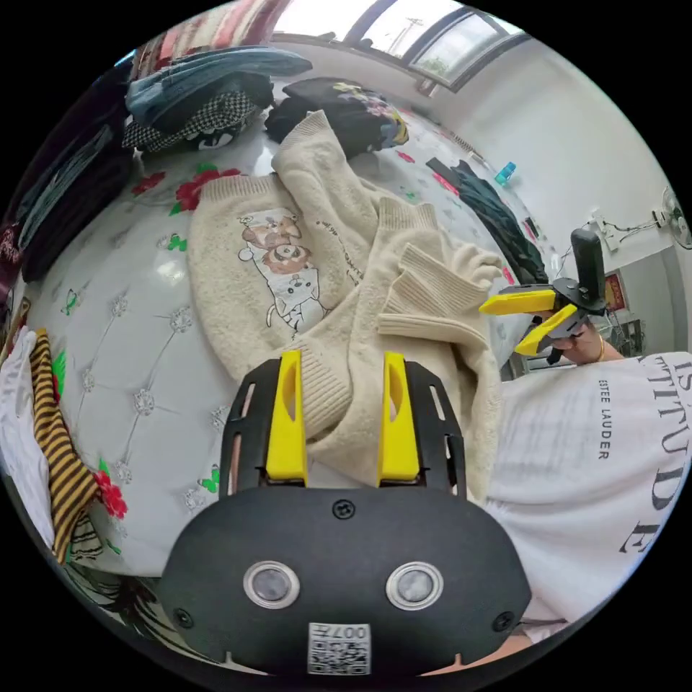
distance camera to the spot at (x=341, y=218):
30 cm
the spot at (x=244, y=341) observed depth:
22 cm
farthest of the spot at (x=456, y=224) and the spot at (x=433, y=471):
the spot at (x=456, y=224)
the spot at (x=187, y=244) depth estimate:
23 cm
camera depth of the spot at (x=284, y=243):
26 cm
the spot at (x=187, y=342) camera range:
21 cm
